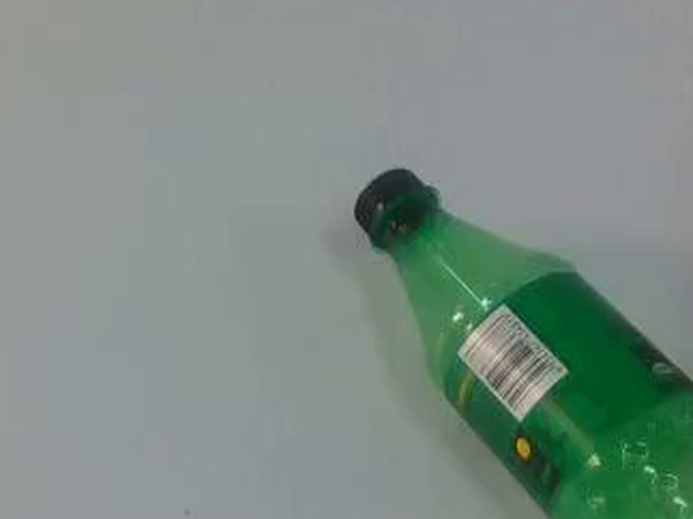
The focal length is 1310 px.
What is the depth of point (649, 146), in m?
0.552
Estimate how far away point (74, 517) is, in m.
0.450
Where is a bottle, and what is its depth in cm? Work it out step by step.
Position in the image: (633, 460)
Endpoints: (551, 518), (689, 380)
Apparent span = √((689 - 551)² + (518 - 380)²) = 195 px
Real span ≈ 5.8 cm
Distance = focal length · real span / apparent span = 1310 · 5.8 / 195 = 39.0 cm
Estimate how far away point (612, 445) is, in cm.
38.6
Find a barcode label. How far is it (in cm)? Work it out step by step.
Position in the image: (498, 352)
Endpoints: (487, 385), (536, 337)
Apparent span = √((536 - 487)² + (385 - 337)²) = 69 px
Real span ≈ 2.1 cm
Distance = focal length · real span / apparent span = 1310 · 2.1 / 69 = 39.9 cm
